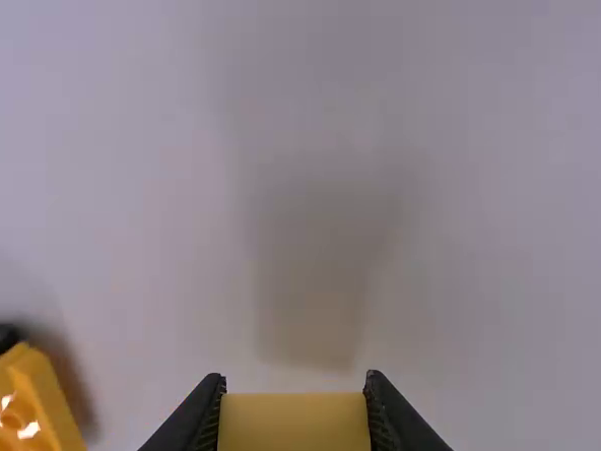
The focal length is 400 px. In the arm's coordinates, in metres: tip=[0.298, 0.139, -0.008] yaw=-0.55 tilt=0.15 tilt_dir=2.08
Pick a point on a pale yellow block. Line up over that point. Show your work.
Pale yellow block: at (306, 441)
Going straight down, the gripper lands at: (293, 394)
Offset right in the image ≈ 0.004 m
Offset up in the image ≈ 0.000 m
Image right, in the arm's axes = (cos(yaw), sin(yaw)) = (cos(-0.55), sin(-0.55)) = (0.853, -0.523)
Image up, in the arm's axes = (-sin(yaw), cos(yaw)) = (0.523, 0.853)
Move = offset right × image right + offset up × image up = 0.004 × (0.853, -0.523) + 0.000 × (0.523, 0.853) = (0.003, -0.002) m
New position = tip + move = (0.298, 0.139) + (0.003, -0.002) = (0.301, 0.137) m
Distance to move = √(0.003² + (-0.002)²) = 0.004 m
Lined up before the move (within 0.02 m)? 0.004 < 0.02, so yes
